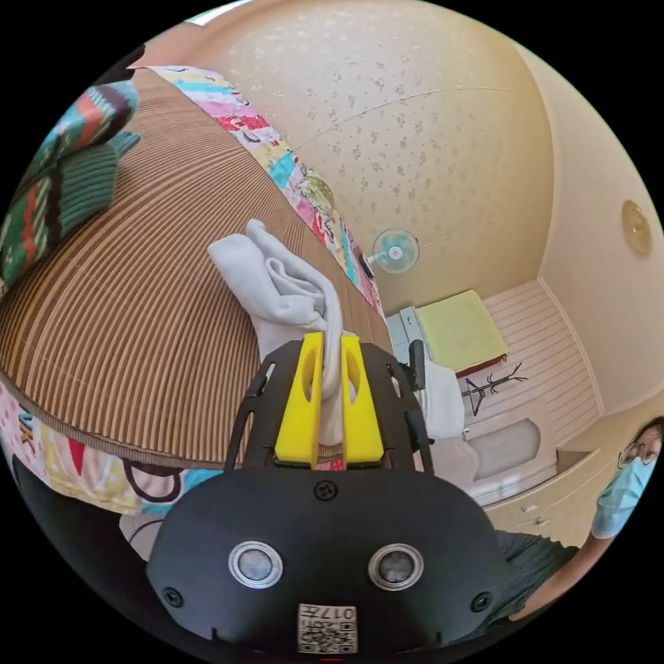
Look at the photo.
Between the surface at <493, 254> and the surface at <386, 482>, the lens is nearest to the surface at <386, 482>.
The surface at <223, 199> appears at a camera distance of 0.360 m.
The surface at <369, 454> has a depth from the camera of 0.061 m.
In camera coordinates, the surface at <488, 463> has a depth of 1.870 m.
